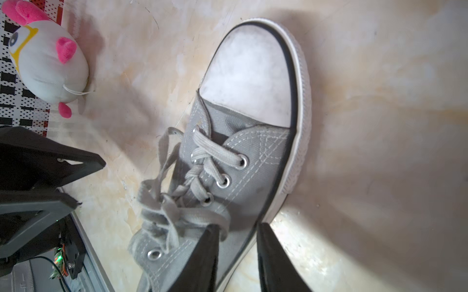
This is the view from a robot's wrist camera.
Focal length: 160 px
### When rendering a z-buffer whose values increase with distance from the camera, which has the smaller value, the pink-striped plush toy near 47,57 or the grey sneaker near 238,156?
the grey sneaker

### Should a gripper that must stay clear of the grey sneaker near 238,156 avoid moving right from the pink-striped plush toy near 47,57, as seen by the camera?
yes

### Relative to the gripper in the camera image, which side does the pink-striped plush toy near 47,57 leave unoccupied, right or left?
right

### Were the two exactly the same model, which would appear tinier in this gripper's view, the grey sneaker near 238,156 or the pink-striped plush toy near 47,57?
the pink-striped plush toy

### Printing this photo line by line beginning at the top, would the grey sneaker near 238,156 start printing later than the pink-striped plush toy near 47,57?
yes

